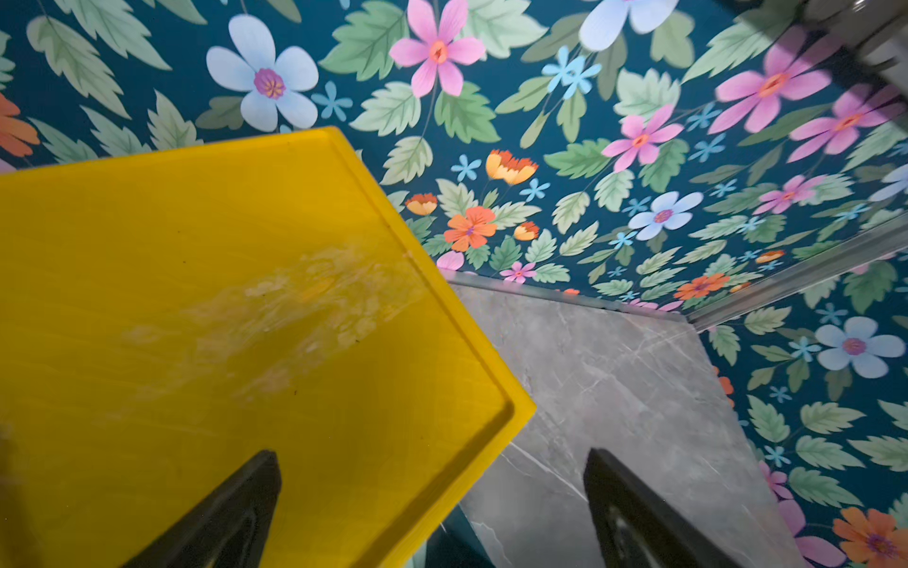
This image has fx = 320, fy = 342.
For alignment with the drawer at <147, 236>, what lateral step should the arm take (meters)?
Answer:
0.130 m left
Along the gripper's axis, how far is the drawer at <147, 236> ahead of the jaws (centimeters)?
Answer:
7.4 cm
